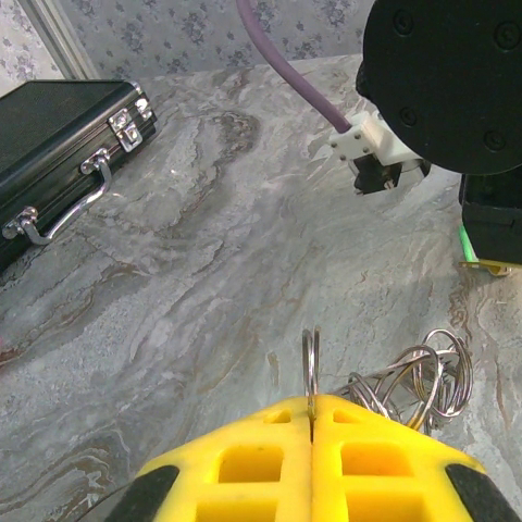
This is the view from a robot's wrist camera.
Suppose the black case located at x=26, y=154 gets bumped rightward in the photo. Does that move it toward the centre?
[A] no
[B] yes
B
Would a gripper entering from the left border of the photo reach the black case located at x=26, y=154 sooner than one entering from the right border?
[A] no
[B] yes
B
